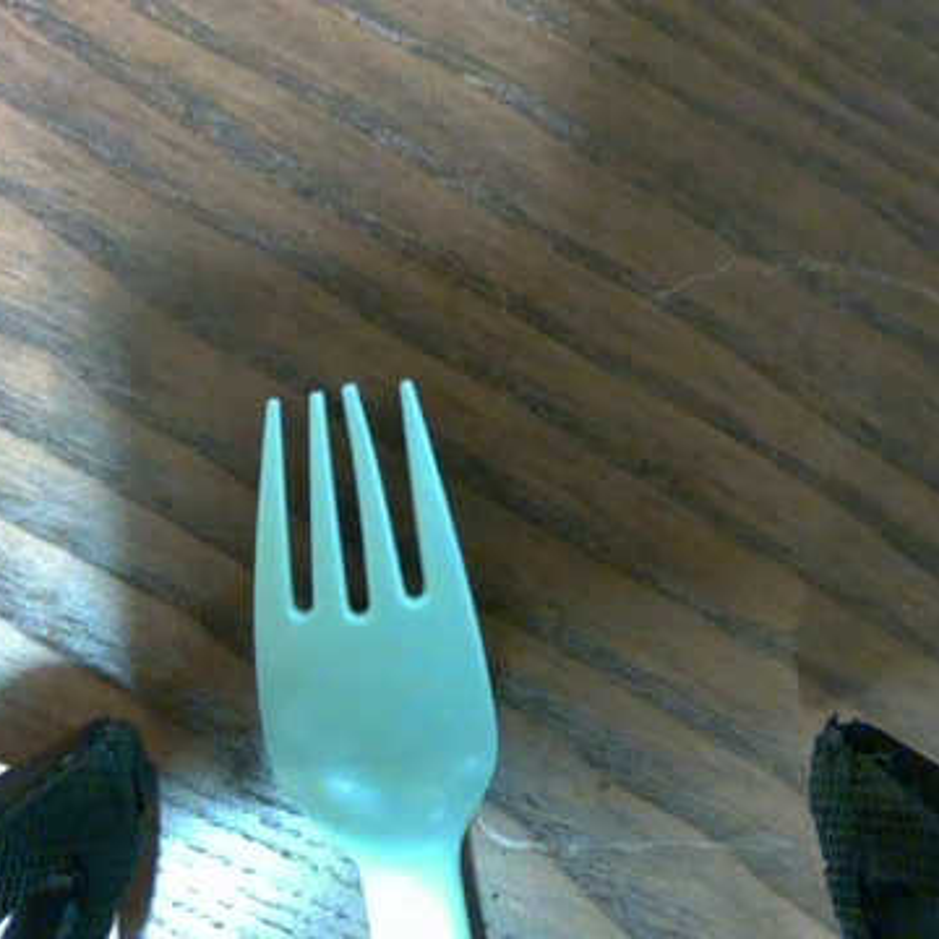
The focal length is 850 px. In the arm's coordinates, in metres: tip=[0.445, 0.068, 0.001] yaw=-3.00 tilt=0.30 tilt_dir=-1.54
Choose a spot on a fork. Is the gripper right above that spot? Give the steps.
Fork: pixel (379, 729)
Where the gripper would land: (462, 769)
Offset right in the picture ~ -0.008 m
Offset up in the picture ~ 0.006 m
Picture right, in the arm's axes = (cos(yaw), sin(yaw)) = (cos(-3.00), sin(-3.00)) = (-0.990, -0.141)
Picture up, in the arm's axes = (-sin(yaw), cos(yaw)) = (0.141, -0.990)
Move = offset right * picture right + offset up * picture up = -0.008 * (-0.990, -0.141) + 0.006 * (0.141, -0.990) = (0.009, -0.005) m
Goal = tip + move = (0.445, 0.068) + (0.009, -0.005) = (0.454, 0.063) m
Length of the move = sqrt(0.009**2 + (-0.005)**2) = 0.010 m
Lined up (within 0.02 m)? 0.010 < 0.02, so yes
